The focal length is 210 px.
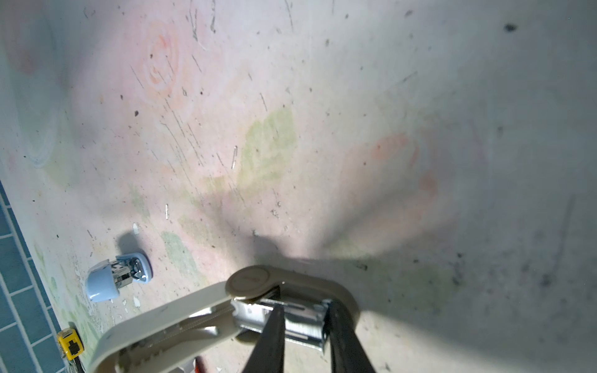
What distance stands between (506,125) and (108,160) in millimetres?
268

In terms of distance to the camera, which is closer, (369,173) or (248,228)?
(369,173)

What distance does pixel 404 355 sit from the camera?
3.69 inches

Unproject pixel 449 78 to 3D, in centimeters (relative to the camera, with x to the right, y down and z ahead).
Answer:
(4.6, -3.4, 6.6)

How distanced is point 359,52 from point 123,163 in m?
0.201

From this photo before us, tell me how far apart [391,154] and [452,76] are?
0.028 meters

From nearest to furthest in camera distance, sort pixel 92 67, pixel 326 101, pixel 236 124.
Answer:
pixel 326 101 < pixel 236 124 < pixel 92 67

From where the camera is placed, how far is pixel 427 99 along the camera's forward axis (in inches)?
2.75

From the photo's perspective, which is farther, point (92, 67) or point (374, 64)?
point (92, 67)

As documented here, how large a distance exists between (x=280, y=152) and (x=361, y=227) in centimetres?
5.0

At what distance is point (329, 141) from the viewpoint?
8.9 centimetres

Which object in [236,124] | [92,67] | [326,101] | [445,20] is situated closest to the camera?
[445,20]

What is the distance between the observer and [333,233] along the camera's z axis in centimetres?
9.7

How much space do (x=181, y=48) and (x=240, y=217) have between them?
0.311ft

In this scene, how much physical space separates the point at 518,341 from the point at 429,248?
4.0 cm

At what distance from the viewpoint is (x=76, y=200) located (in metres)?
0.251

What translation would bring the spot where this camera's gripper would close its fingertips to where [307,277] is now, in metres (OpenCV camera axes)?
(0.003, -0.011, 0.013)

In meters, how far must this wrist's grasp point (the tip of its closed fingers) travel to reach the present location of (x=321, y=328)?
0.015

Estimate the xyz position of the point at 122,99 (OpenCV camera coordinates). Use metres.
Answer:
(-0.135, -0.067, 0.157)

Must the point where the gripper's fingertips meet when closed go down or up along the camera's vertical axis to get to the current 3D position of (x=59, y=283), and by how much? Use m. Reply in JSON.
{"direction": "down", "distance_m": 0.105}

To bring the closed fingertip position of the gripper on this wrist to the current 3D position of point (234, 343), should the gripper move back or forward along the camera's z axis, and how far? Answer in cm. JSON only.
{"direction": "forward", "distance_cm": 6.1}

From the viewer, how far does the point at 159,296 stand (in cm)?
20.2

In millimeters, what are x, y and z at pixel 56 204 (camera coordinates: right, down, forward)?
(-346, 12, 294)

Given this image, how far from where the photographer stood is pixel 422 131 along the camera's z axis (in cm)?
7.2

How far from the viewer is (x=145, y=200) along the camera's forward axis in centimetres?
17.3

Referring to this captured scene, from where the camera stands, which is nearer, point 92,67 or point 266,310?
point 266,310

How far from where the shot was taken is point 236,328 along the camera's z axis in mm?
101
